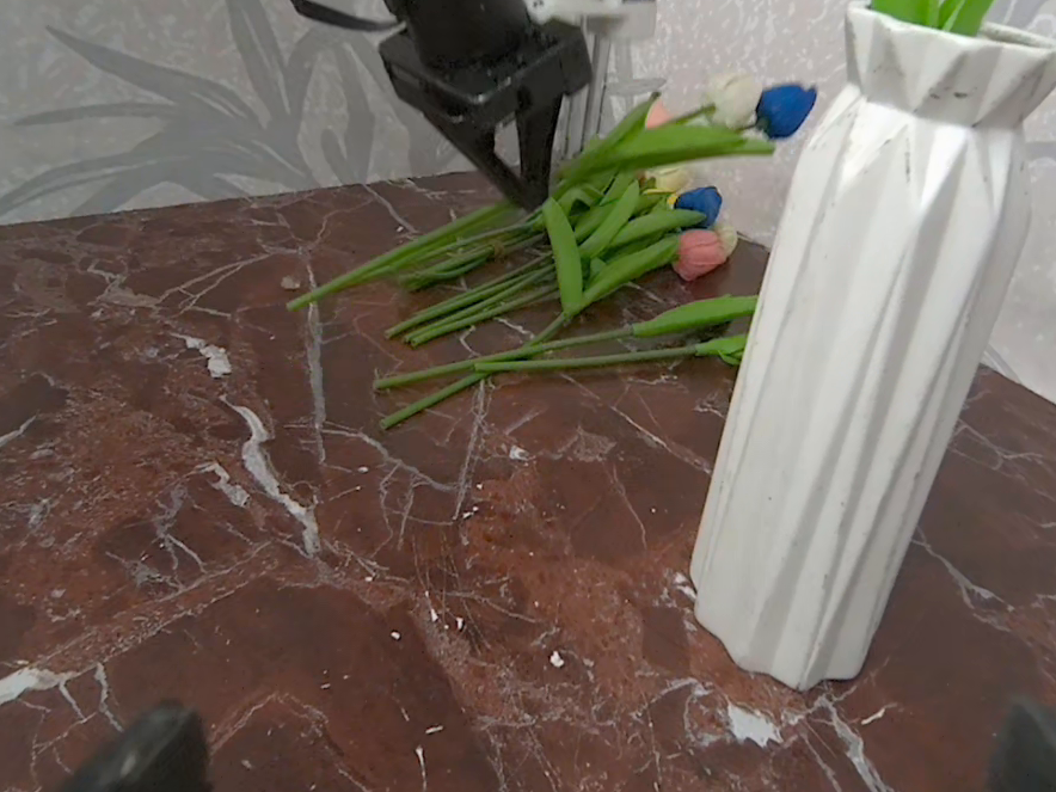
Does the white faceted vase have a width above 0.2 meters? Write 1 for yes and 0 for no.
0
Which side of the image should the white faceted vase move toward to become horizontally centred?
Left
